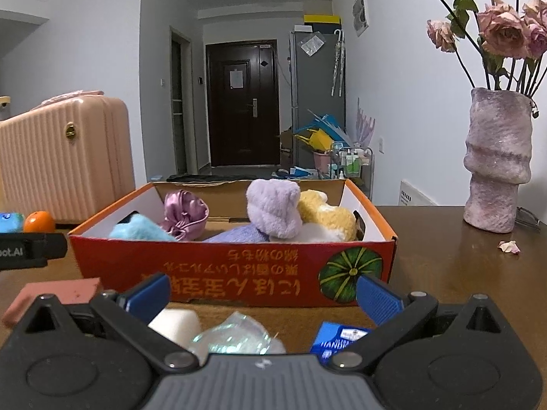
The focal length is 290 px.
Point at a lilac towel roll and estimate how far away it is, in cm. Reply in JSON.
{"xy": [273, 208], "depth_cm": 28.2}
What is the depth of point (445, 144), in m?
0.91
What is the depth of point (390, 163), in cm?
155.5
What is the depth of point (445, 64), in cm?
81.0
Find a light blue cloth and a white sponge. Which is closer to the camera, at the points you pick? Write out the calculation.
Light blue cloth: at (138, 229), depth ≈ 25.0 cm
White sponge: at (174, 325), depth ≈ 16.3 cm
Depths: 16.3 < 25.0
Answer: white sponge
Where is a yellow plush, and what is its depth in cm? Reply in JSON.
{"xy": [327, 217], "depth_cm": 32.8}
